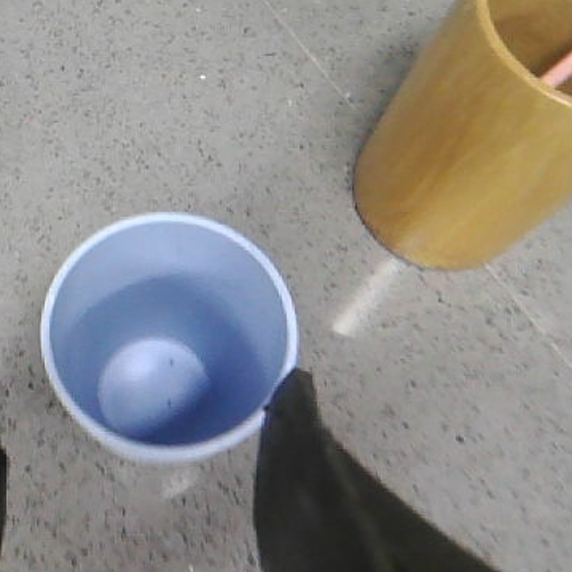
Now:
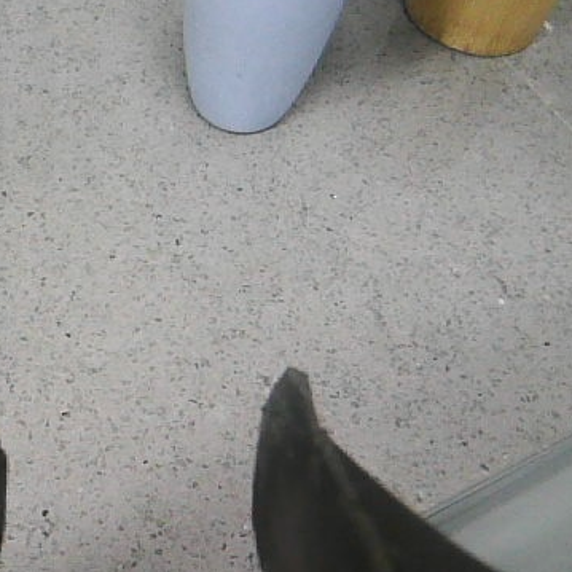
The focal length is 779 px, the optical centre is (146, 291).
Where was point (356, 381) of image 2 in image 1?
out of view
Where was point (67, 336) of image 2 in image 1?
out of view
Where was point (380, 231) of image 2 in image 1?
out of view
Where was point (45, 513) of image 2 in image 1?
out of view
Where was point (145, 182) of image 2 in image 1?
[49, 560]
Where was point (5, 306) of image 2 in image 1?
out of view
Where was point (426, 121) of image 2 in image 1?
[393, 393]
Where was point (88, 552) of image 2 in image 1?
out of view
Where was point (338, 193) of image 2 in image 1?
hidden
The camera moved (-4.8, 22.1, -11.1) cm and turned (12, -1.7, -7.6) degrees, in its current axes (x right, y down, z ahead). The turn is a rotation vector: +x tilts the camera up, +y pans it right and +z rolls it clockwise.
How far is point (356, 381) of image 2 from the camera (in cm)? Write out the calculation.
In image 1: out of view, so can't triangulate
Estimated depth ≈ 34.7 cm
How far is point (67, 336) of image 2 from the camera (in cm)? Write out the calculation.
In image 1: out of view, so can't triangulate
Estimated depth ≈ 35.0 cm
